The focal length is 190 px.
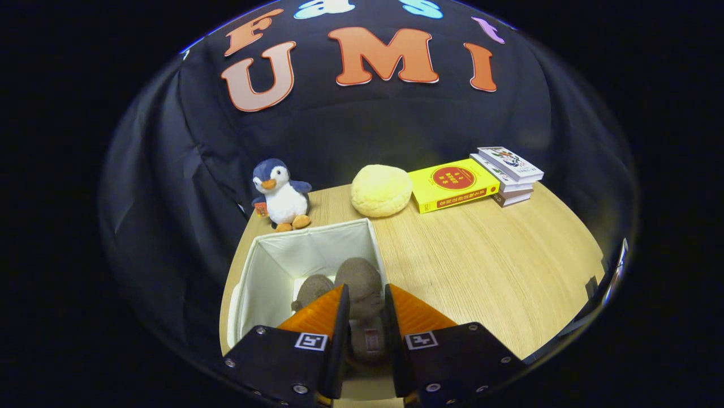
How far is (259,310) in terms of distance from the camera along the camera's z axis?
198mm

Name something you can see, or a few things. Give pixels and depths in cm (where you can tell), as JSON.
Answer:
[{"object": "open white fabric storage box", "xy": [271, 266], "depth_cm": 28.8}, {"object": "brown fuzzy shoe", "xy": [313, 289]}, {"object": "plush penguin", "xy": [281, 195], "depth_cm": 45.9}, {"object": "yellow book", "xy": [452, 184], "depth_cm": 50.4}, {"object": "yellow round cushion", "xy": [381, 190], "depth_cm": 44.5}]

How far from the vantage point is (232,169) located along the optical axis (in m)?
0.676

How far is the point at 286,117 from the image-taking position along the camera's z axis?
1.807 ft

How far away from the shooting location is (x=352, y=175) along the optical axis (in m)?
0.742

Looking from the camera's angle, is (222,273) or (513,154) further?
(222,273)

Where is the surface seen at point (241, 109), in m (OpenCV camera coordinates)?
(-0.497, -0.459, 0.489)

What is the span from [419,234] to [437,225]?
61 millimetres

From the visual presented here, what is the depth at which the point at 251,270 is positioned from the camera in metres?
0.225

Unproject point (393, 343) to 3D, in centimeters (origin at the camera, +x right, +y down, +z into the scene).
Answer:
(1.2, 7.2, 6.6)

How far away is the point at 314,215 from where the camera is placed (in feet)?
1.792

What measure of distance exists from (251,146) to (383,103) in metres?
0.556

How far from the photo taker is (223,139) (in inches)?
22.35

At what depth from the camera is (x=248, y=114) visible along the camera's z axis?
0.516 metres

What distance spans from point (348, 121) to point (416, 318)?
0.670 metres

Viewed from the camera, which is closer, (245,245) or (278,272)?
(278,272)

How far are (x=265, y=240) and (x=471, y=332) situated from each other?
0.992ft
